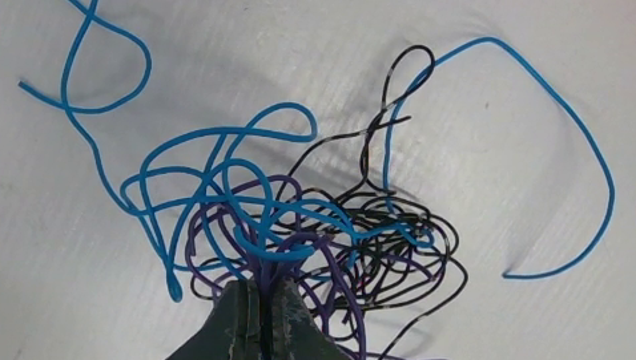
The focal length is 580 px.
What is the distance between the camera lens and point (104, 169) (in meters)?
0.22

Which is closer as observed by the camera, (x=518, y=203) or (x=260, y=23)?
(x=260, y=23)

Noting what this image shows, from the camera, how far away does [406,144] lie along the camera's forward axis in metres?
0.24

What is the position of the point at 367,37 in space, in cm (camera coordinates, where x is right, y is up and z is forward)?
(1.8, 5.4, 22.8)

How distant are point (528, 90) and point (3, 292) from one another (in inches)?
9.12

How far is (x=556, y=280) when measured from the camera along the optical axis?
26.8cm

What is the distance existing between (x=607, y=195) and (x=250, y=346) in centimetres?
21.7

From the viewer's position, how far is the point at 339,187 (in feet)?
0.79

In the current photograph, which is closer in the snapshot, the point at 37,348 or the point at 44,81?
the point at 44,81

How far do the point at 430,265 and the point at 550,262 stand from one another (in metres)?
0.06

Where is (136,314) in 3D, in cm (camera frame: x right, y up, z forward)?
(-7.8, -5.7, 23.8)

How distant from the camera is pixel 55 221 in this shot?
223 millimetres

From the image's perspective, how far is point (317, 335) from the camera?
0.334ft

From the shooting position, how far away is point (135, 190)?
8.88 inches

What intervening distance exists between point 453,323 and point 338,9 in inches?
5.76

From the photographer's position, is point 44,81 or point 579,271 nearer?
point 44,81

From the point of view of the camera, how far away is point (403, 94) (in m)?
0.24

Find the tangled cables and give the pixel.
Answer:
(302,225)
